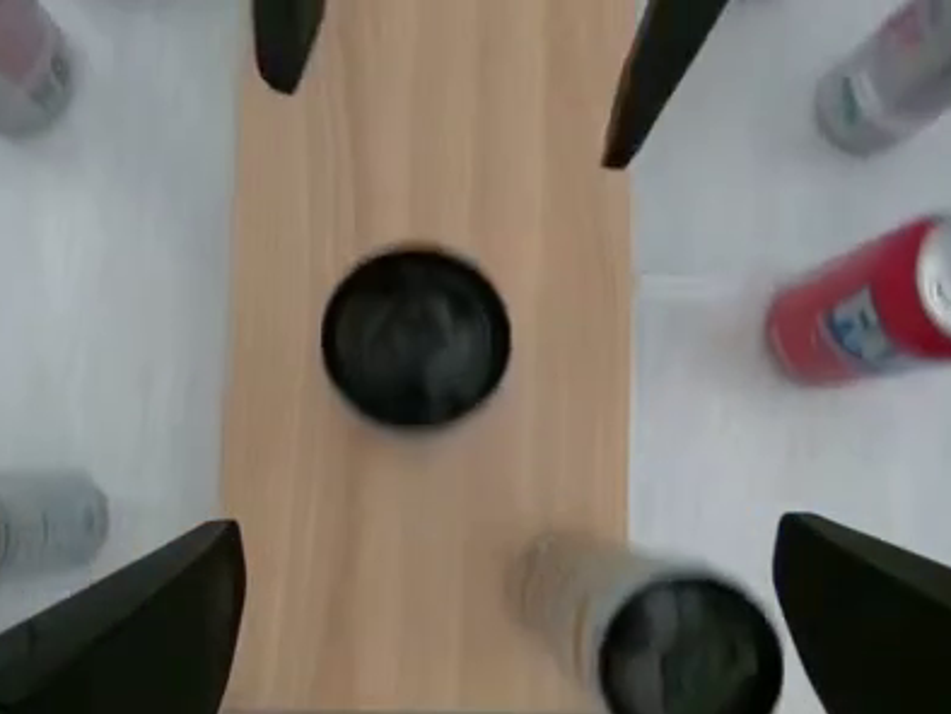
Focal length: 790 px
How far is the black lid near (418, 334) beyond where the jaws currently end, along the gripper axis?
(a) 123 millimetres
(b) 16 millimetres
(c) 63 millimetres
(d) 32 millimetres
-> a
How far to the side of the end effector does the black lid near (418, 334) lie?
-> Left: 17 millimetres.
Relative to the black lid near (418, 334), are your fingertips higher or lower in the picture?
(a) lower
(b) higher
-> a
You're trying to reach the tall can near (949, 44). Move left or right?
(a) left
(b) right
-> b
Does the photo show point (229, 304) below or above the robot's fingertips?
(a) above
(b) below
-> a
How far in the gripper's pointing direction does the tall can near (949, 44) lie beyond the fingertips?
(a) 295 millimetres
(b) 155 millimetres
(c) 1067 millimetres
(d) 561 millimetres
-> a
